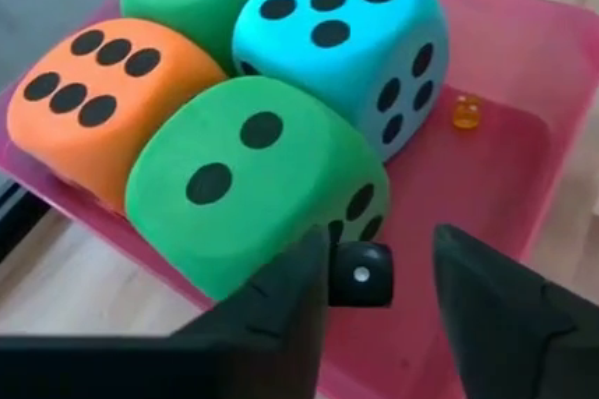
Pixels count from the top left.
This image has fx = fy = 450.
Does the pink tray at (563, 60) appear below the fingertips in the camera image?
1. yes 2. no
2. no
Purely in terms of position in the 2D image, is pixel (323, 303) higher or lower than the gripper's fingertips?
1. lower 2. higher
1. lower
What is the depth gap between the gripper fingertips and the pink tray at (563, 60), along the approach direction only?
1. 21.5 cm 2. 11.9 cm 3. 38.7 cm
2. 11.9 cm
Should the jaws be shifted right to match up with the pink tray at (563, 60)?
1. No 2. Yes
2. Yes
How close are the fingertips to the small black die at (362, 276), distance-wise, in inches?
0.6 in
